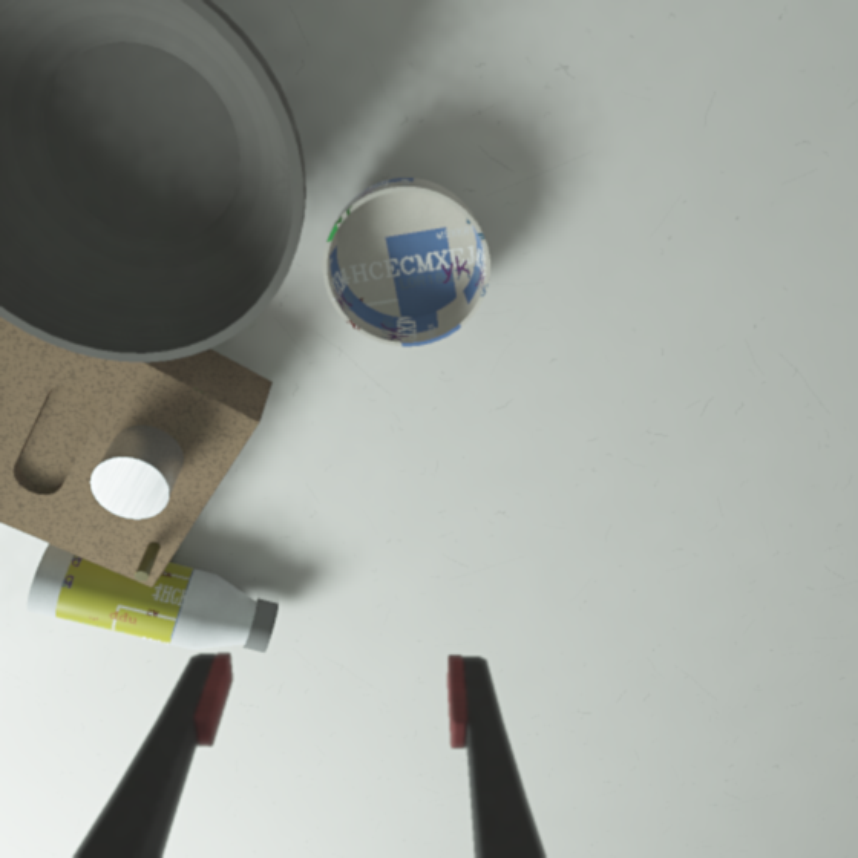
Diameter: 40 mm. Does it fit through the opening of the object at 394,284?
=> Yes
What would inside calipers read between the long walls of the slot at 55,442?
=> Roughly 24 mm
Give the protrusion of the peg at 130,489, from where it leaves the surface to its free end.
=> Roughly 27 mm
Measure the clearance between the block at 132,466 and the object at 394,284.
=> Roughly 63 mm
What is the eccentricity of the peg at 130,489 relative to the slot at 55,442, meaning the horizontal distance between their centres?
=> Roughly 43 mm
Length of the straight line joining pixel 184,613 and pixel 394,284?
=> Roughly 221 mm
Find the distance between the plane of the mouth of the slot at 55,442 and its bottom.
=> Roughly 7 mm
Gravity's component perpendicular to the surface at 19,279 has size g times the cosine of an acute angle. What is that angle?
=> Roughly 75 deg
